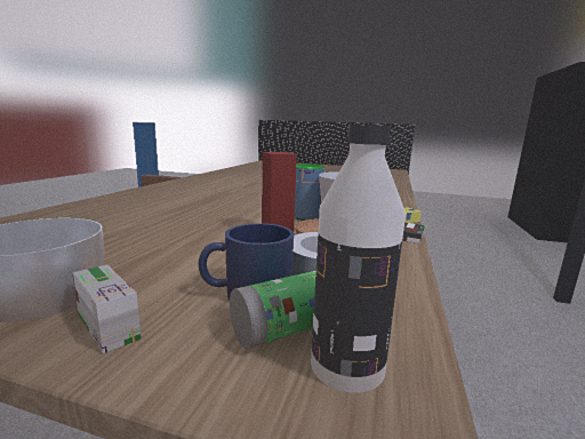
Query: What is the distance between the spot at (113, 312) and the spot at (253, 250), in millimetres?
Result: about 142 millimetres
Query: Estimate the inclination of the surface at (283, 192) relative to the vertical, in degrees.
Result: about 0 degrees
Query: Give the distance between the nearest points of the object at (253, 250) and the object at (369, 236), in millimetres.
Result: about 83 millimetres
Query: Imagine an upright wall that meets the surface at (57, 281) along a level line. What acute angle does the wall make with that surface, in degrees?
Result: about 6 degrees
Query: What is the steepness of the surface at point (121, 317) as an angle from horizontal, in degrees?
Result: about 90 degrees
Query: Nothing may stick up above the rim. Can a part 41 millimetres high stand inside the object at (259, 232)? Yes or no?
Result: yes
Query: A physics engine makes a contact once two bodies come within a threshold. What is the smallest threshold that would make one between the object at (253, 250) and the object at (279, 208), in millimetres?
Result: about 152 millimetres
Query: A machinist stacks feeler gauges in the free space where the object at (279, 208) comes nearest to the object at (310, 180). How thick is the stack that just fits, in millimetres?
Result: about 98 millimetres
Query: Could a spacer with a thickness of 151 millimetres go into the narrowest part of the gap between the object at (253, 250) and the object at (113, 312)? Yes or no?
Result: no
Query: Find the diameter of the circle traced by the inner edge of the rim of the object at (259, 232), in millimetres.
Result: about 73 millimetres
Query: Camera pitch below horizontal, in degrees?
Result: about 15 degrees
